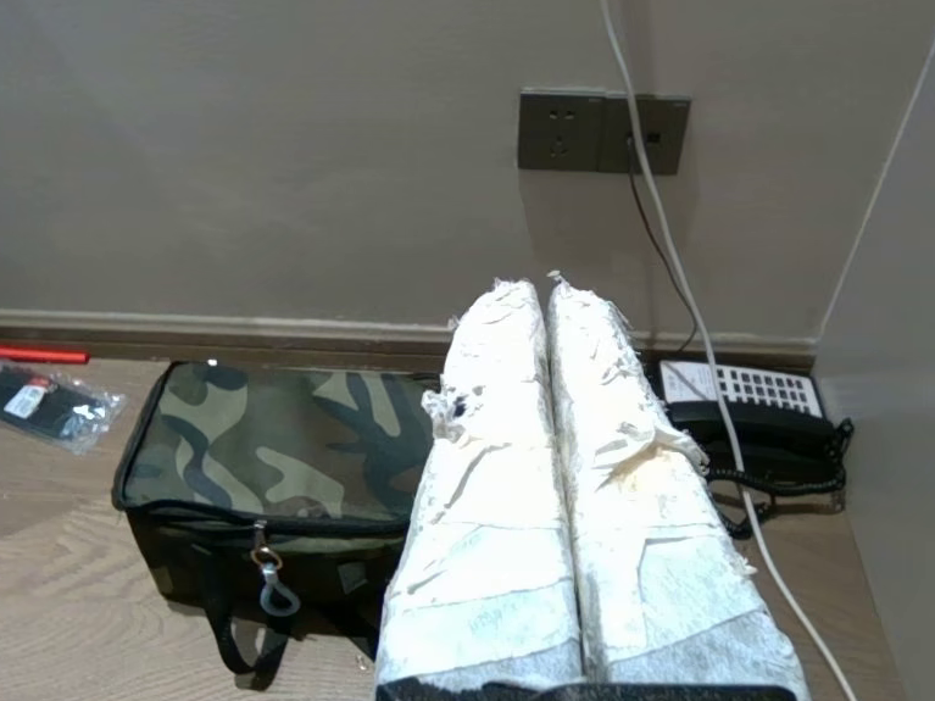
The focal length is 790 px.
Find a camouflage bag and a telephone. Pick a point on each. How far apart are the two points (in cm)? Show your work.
Camouflage bag: at (268, 474), depth ≈ 73.8 cm
Telephone: at (794, 444), depth ≈ 92.6 cm
Gap across the image ≈ 57.0 cm
Depth gap = 92.6 - 73.8 = 18.8 cm
Total distance = √(gap across the image² + depth gap²) = √(57.0² + 18.8²) = 60.0 cm
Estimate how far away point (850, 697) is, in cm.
75.0
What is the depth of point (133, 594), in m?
0.843
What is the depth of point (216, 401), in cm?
79.4
